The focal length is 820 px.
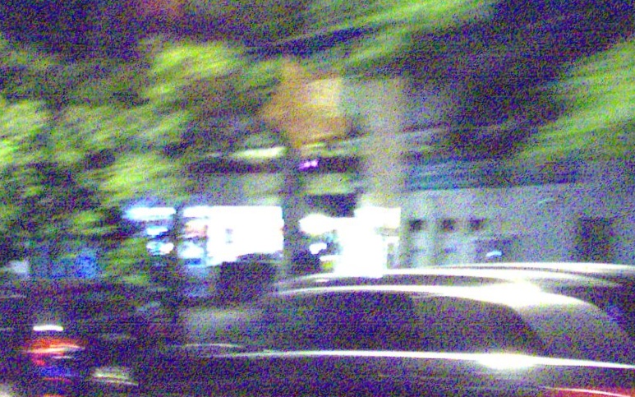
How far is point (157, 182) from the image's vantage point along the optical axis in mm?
10098

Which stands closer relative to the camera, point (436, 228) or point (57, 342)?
point (57, 342)

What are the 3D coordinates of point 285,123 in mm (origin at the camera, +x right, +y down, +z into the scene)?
(-441, -988, 11471)

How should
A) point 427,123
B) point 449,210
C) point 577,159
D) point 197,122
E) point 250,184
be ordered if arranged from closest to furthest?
point 197,122
point 577,159
point 427,123
point 449,210
point 250,184

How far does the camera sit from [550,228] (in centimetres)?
2188

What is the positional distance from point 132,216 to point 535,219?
12.8 metres

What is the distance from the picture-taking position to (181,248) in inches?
462

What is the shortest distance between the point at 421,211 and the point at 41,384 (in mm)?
18545

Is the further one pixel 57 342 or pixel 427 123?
pixel 427 123

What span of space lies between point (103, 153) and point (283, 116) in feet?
11.2

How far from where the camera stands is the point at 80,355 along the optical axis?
7413 millimetres

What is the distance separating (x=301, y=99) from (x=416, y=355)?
6665 mm

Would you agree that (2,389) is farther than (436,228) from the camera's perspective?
No

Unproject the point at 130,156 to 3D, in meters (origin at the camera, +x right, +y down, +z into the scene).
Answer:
(-2.85, -0.61, 12.54)

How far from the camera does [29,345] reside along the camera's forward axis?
739 cm

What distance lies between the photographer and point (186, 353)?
19.4 ft

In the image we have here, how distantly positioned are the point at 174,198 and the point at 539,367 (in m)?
6.63

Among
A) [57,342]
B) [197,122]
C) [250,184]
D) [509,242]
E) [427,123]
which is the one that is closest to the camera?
[57,342]

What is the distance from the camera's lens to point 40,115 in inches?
427

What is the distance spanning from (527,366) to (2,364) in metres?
5.17

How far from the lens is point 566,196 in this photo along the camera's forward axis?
21.7 metres

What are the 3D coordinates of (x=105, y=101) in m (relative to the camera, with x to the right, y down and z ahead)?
(-3.07, -1.35, 12.01)

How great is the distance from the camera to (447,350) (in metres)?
4.42
